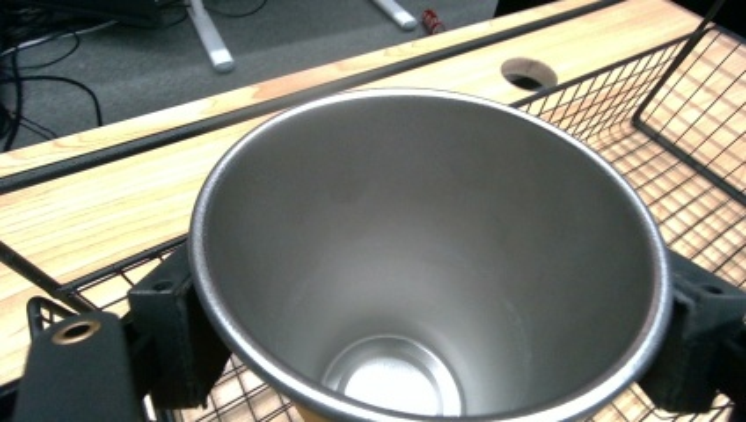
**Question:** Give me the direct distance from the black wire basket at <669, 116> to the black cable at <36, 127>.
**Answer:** Roughly 1.473 meters in a straight line.

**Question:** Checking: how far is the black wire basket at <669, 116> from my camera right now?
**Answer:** That's 0.307 meters.

